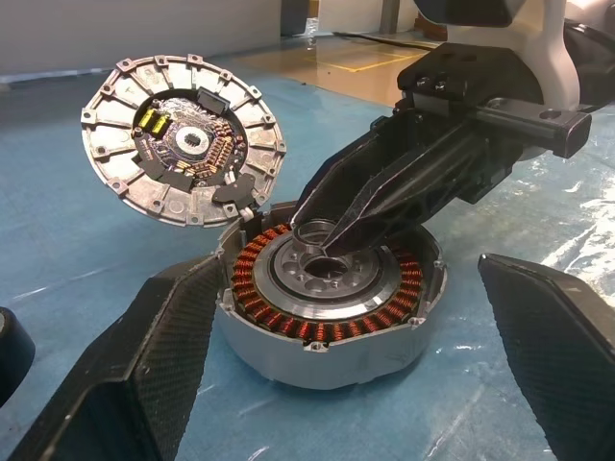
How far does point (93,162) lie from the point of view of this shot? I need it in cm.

Point (93,162) has a depth from the camera of 15.3 cm.

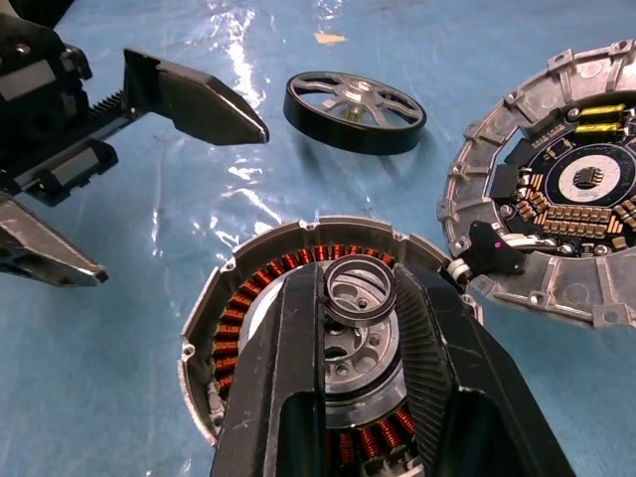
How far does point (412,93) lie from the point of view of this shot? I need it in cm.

Point (412,93) has a depth from the camera of 27.6 cm.

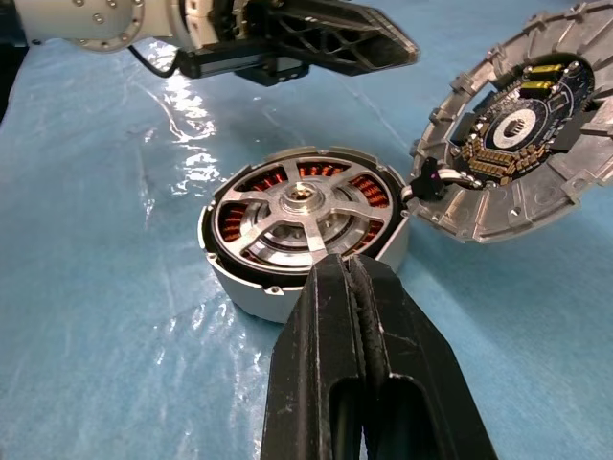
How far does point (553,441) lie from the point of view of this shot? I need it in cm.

Point (553,441) has a depth from the camera of 12.1 cm.

